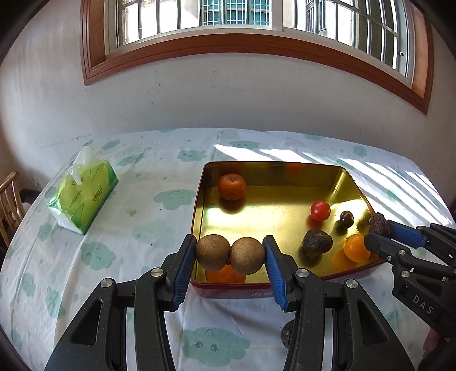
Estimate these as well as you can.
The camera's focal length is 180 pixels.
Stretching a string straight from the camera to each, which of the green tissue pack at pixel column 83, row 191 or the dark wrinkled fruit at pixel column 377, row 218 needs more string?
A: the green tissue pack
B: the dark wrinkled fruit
A
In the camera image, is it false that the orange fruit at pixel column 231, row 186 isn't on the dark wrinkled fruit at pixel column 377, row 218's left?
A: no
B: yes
B
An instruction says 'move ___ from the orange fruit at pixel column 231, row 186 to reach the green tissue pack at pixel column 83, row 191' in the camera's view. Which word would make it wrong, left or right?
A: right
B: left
A
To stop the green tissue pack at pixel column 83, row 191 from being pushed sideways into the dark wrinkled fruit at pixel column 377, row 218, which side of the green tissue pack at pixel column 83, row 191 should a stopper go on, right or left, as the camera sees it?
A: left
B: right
B
